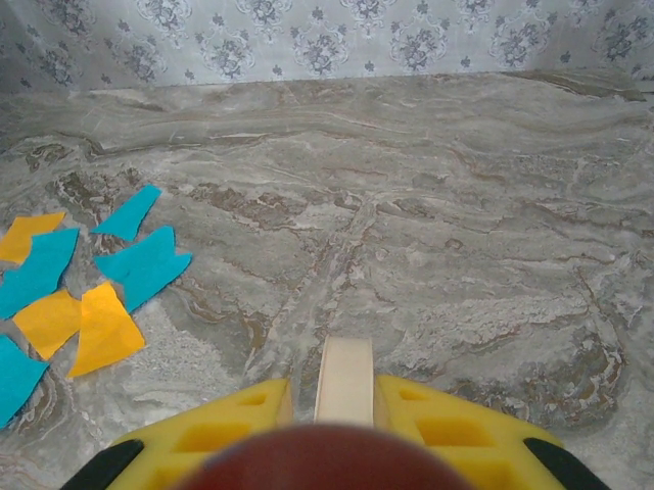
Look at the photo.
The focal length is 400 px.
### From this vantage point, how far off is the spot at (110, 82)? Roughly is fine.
0.53 m.

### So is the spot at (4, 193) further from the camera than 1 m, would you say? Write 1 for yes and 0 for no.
0

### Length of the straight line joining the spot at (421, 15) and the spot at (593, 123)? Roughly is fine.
0.22 m.

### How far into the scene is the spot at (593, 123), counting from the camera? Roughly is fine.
0.42 m.

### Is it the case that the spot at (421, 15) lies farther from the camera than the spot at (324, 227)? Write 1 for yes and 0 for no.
1

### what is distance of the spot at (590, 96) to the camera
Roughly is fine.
0.45 m.

